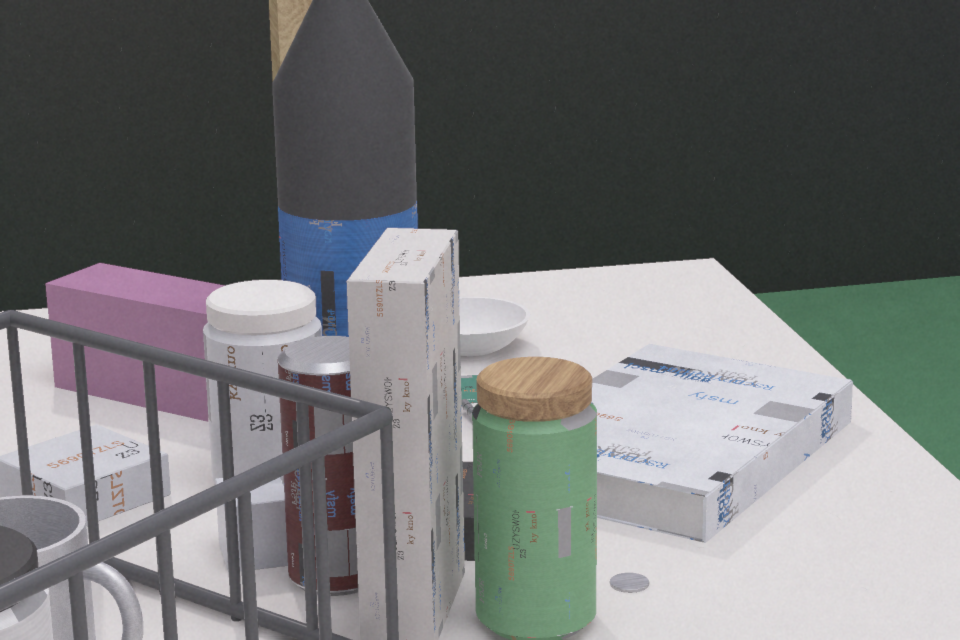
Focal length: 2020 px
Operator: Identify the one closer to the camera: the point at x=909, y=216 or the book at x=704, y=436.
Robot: The book at x=704, y=436.
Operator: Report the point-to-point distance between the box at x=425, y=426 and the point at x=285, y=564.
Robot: 0.182 m.
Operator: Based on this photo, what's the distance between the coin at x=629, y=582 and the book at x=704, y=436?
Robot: 0.157 m.
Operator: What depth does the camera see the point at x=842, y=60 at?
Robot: 3.964 m.
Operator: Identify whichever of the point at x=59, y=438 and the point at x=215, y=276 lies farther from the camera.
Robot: The point at x=215, y=276.
